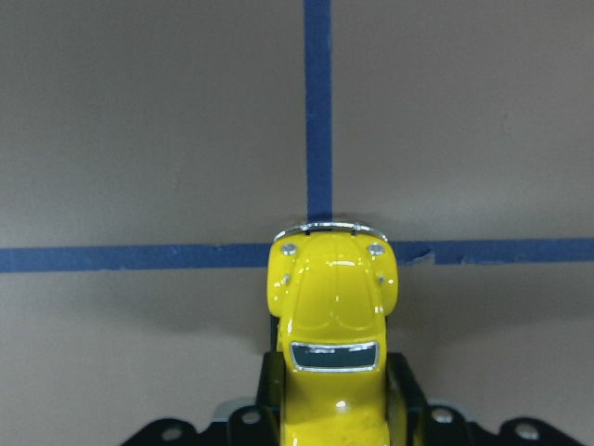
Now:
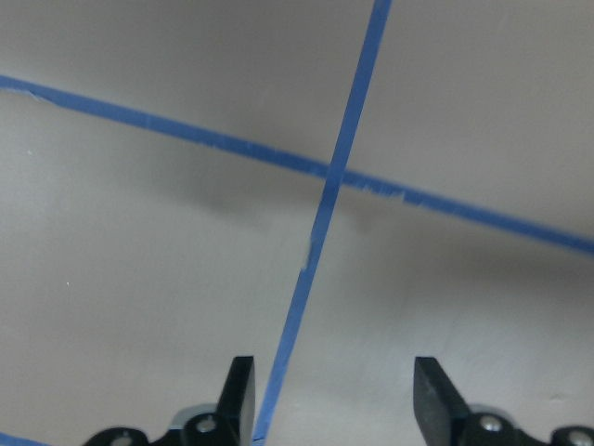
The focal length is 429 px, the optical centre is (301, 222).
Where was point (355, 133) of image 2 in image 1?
[335, 124]
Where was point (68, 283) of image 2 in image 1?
out of view
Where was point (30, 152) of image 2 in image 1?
out of view
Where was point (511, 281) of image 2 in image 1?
out of view
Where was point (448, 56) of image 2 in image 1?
out of view
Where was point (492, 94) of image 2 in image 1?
out of view
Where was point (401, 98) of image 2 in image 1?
[391, 38]
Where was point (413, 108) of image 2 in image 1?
[416, 47]
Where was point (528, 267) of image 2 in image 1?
out of view
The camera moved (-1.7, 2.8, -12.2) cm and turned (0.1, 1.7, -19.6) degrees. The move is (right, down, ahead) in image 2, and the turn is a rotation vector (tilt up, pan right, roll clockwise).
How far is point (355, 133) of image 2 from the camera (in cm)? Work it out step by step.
Match in image 1: (335, 124)
Lens distortion: small
Corrected for the turn = (335, 124) rotated by (-0.1, -1.7, 19.6) degrees = (353, 140)
Shift in y = 140 - 133 = 7 px, too small to triangulate
Depth by eye ~ 28.2 cm
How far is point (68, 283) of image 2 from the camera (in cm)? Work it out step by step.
Match in image 1: out of view, so can't triangulate
Depth by eye ~ 29.6 cm
